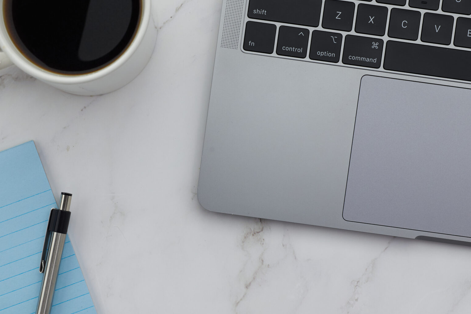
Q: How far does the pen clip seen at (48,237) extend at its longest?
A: 3.9 cm
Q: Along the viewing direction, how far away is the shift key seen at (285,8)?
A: 36.5 cm
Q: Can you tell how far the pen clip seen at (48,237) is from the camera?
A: 38.2 cm
